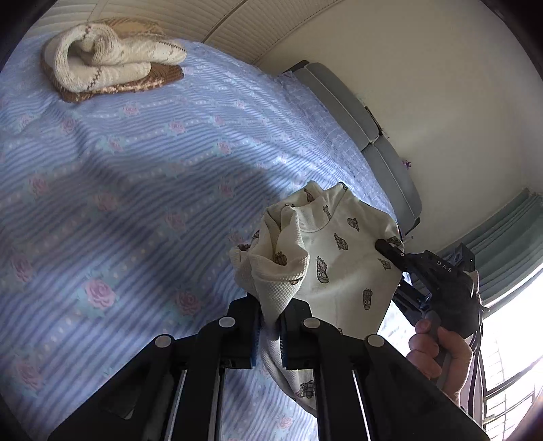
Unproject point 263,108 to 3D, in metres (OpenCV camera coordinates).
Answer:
(-0.013, -0.322, 0.480)

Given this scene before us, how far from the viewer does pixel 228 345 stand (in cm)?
6.8

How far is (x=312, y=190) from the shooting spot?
0.220 metres

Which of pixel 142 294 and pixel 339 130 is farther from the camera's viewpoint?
pixel 339 130

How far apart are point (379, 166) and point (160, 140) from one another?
184.4 centimetres

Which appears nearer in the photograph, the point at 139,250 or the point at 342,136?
the point at 139,250

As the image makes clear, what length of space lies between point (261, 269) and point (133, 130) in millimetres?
204

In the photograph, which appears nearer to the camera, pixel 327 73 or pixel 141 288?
pixel 141 288

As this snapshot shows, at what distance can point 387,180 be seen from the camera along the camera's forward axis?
5.288 feet

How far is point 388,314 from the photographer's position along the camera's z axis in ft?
1.476

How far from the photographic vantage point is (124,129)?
0.161 m

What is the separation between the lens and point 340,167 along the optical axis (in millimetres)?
785

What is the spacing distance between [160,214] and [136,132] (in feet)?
0.348

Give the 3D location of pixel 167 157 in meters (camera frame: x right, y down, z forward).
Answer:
(-0.105, -0.075, 0.187)

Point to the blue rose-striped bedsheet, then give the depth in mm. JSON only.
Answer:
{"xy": [136, 190], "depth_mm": 145}

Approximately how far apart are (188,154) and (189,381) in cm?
22.0

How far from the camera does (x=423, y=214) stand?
1.880m

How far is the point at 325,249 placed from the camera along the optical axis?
0.621 feet
